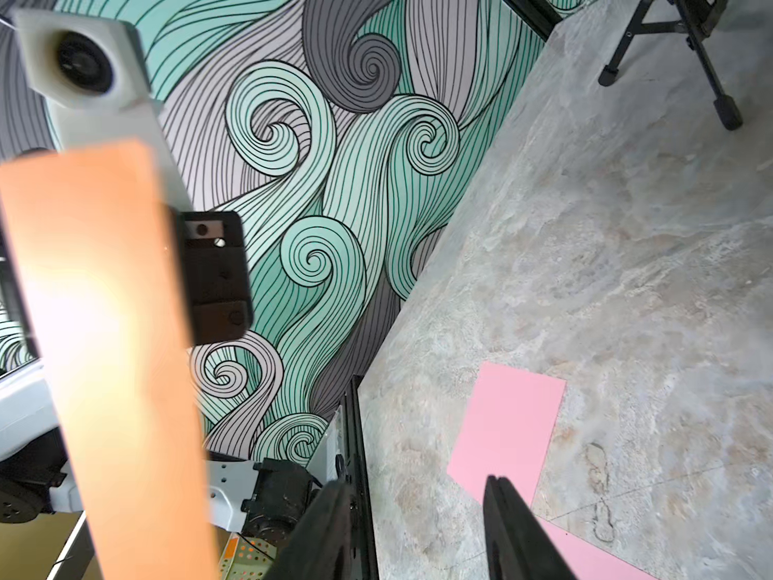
I'm aiming for the pink paper at (502, 443): left or right from here? Reply in plain English.
Aligning the TCP with the pink paper at (502, 443) requires a shift to the right.
How much reach is still needed along the approach axis to get level with the pink paper at (502, 443) (meters)? Round it. Reply in plain English.
Ignoring sideways offset, the pink paper at (502, 443) is ahead of the fingertips along the gripper's pointing direction by 0.17 meters.
